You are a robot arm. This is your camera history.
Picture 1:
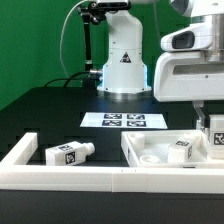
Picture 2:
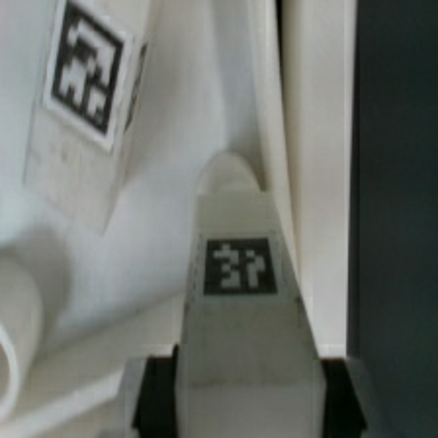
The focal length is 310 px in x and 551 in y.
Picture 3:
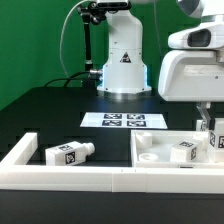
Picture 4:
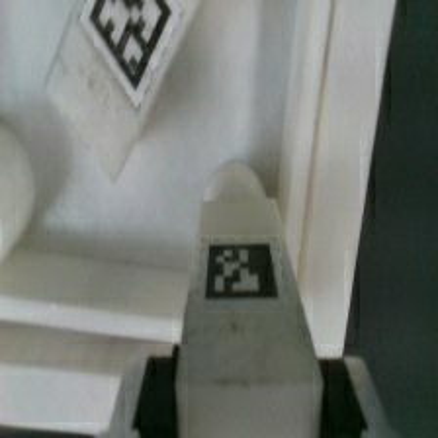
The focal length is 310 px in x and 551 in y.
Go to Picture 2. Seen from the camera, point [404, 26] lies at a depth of 142 mm.
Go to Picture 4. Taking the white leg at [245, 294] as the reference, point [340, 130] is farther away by 36 mm.
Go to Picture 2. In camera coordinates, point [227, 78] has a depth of 140 mm.
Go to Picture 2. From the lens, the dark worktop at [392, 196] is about 159 mm away.
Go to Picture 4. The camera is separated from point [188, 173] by 147 mm.
